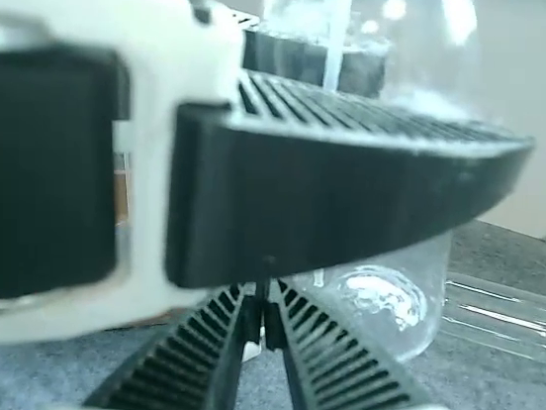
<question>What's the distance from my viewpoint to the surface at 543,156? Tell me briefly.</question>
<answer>Depth: 0.389 m.</answer>
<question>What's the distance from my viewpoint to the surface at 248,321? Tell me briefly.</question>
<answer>Depth: 0.115 m.</answer>
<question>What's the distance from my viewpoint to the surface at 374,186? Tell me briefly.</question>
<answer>Depth: 0.053 m.</answer>
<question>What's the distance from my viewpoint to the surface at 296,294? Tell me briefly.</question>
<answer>Depth: 0.117 m.</answer>
